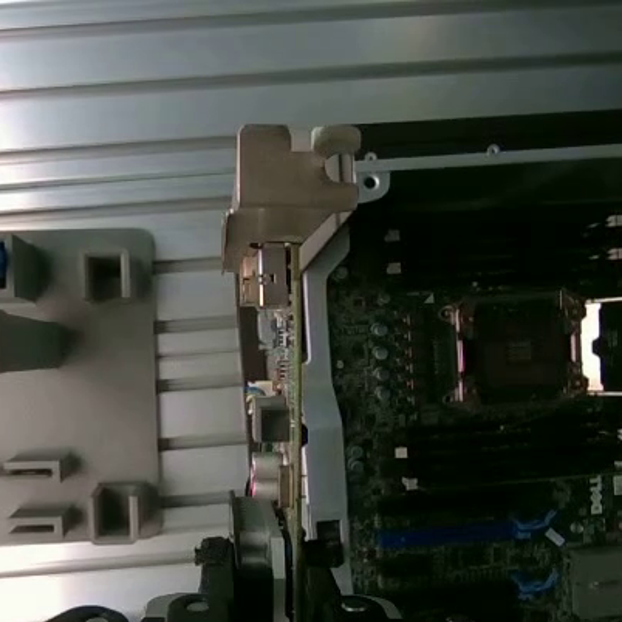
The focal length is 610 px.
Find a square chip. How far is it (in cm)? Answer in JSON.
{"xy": [602, 571], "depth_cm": 40.4}
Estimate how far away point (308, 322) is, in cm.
26.0
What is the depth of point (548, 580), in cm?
40.1
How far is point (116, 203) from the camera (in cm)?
40.6
